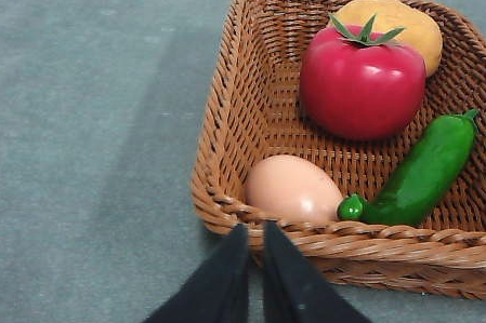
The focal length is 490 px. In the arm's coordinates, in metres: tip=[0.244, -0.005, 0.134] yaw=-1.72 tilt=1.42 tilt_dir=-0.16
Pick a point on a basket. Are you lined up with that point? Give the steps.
Basket: at (227, 120)
Going straight down, the gripper lands: below the image
Gap right in the image ≈ -0.014 m
Gap up in the image ≈ 0.138 m
Image right, in the arm's axes = (cos(yaw), sin(yaw)) = (cos(-1.72), sin(-1.72)) = (-0.149, -0.989)
Image up, in the arm's axes = (-sin(yaw), cos(yaw)) = (0.989, -0.149)
Move = gap right × image right + gap up × image up = -0.014 × (-0.149, -0.989) + 0.138 × (0.989, -0.149) = (0.139, -0.007) m
New position = tip + move = (0.244, -0.005) + (0.139, -0.007) = (0.383, -0.012) m
Length of the move = √(0.139² + (-0.007)²) = 0.139 m
Lined up (within 0.02 m)? 0.139 ≥ 0.02, so no
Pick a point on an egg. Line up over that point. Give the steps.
Egg: at (292, 189)
Going straight down, the gripper lands: below the image
Gap right in the image ≈ 0.020 m
Gap up in the image ≈ 0.100 m
Image right, in the arm's axes = (cos(yaw), sin(yaw)) = (cos(-1.72), sin(-1.72)) = (-0.149, -0.989)
Image up, in the arm's axes = (-sin(yaw), cos(yaw)) = (0.989, -0.149)
Move = gap right × image right + gap up × image up = 0.020 × (-0.149, -0.989) + 0.100 × (0.989, -0.149) = (0.096, -0.035) m
New position = tip + move = (0.244, -0.005) + (0.096, -0.035) = (0.340, -0.040) m
Length of the move = √(0.096² + (-0.035)²) = 0.102 m
Already lined up (within 0.02 m)? 0.102 ≥ 0.02, so no
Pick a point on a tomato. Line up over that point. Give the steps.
Tomato: at (363, 83)
Going straight down, the gripper lands: below the image
Gap right in the image ≈ 0.065 m
Gap up in the image ≈ 0.174 m
Image right, in the arm's axes = (cos(yaw), sin(yaw)) = (cos(-1.72), sin(-1.72)) = (-0.149, -0.989)
Image up, in the arm's axes = (-sin(yaw), cos(yaw)) = (0.989, -0.149)
Move = gap right × image right + gap up × image up = 0.065 × (-0.149, -0.989) + 0.174 × (0.989, -0.149) = (0.162, -0.090) m
New position = tip + move = (0.244, -0.005) + (0.162, -0.090) = (0.406, -0.095) m
Length of the move = √(0.162² + (-0.090)²) = 0.185 m
Already lined up (within 0.02 m)? 0.185 ≥ 0.02, so no
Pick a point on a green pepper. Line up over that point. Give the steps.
Green pepper: at (421, 170)
Going straight down, the gripper lands: below the image
Gap right in the image ≈ 0.095 m
Gap up in the image ≈ 0.134 m
Image right, in the arm's axes = (cos(yaw), sin(yaw)) = (cos(-1.72), sin(-1.72)) = (-0.149, -0.989)
Image up, in the arm's axes = (-sin(yaw), cos(yaw)) = (0.989, -0.149)
Move = gap right × image right + gap up × image up = 0.095 × (-0.149, -0.989) + 0.134 × (0.989, -0.149) = (0.118, -0.114) m
New position = tip + move = (0.244, -0.005) + (0.118, -0.114) = (0.362, -0.119) m
Length of the move = √(0.118² + (-0.114)²) = 0.164 m
Already lined up (within 0.02 m)? 0.164 ≥ 0.02, so no
